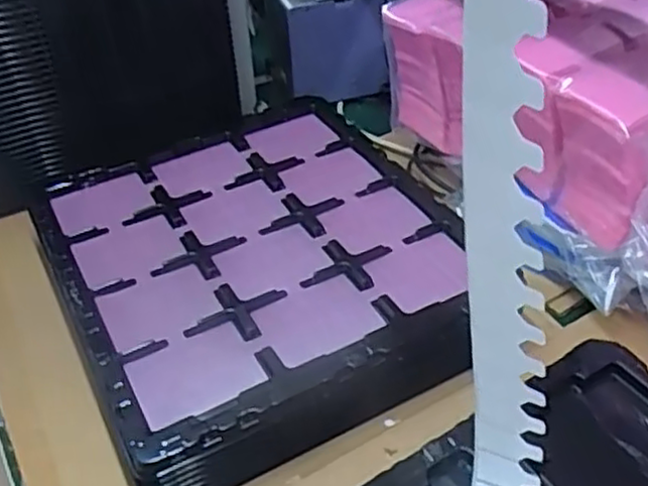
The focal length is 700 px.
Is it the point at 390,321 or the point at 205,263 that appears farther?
the point at 205,263

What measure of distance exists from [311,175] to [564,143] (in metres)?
0.249

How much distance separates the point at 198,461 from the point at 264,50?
64.9 centimetres

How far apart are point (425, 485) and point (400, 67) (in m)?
0.447

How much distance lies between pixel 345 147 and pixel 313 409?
0.310 m

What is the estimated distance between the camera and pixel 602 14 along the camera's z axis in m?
0.594

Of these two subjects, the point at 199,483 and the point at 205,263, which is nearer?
the point at 199,483

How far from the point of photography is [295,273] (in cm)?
60.3

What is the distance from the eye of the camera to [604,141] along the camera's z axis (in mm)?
511

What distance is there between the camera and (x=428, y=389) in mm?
573

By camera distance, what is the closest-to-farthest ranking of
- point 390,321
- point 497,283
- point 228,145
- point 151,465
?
1. point 497,283
2. point 151,465
3. point 390,321
4. point 228,145

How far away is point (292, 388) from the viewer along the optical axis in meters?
0.507

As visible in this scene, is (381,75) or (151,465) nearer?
(151,465)

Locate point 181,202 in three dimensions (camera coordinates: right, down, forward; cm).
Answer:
(-13.8, -4.0, 68.2)

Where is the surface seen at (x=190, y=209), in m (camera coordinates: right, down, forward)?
(-0.128, -0.033, 0.676)

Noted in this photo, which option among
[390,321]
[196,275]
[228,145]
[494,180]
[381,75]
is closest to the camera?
[494,180]

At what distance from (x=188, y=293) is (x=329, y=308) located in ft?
0.395

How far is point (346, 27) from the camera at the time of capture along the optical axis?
0.869m

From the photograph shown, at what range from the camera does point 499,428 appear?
0.981 feet

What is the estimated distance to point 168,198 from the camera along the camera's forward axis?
689 mm

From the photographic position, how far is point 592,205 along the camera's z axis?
0.578 m

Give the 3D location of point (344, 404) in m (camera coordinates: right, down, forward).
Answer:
(0.015, 0.122, 0.530)

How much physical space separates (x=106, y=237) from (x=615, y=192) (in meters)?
0.445
